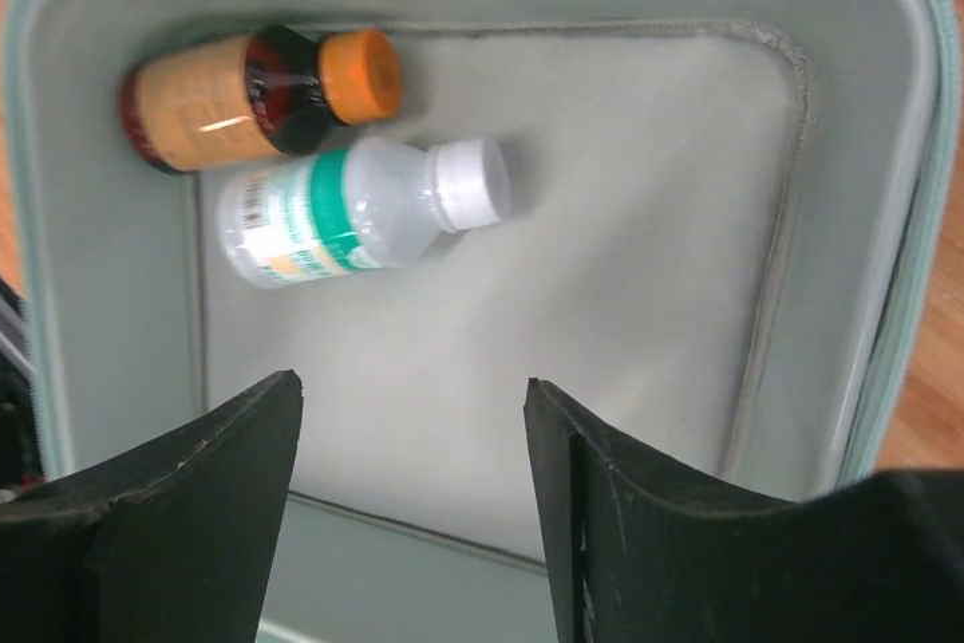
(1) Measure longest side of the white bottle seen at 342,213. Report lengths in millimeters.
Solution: 103 millimeters.
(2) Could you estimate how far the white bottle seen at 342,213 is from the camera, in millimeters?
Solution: 190 millimeters.
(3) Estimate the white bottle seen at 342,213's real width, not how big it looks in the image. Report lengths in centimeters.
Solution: 4.1 centimeters.
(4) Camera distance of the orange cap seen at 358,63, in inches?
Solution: 7.2 inches.
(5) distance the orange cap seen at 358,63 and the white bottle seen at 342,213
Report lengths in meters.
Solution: 0.048 meters.
